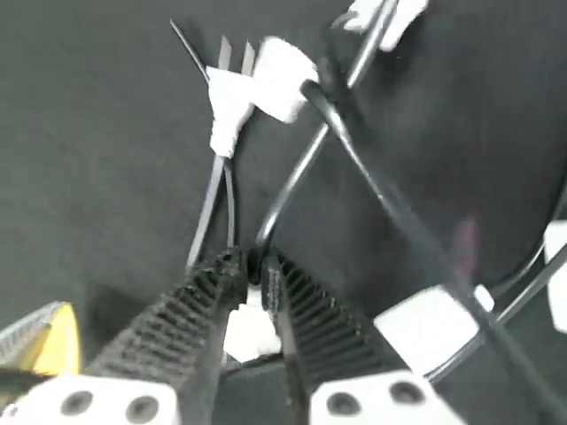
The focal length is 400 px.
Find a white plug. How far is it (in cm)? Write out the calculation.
Pixel: (231, 90)
Endpoints: (229, 71), (233, 154)
Apparent size = √((233 - 229)² + (154 - 71)²) = 83 px
True size ≈ 4.2 cm
Depth = focal length × true size / apparent size = 400 × 4.2 / 83 = 20.2 cm
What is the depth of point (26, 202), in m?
0.24
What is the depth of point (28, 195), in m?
0.24
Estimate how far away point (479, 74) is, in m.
0.20
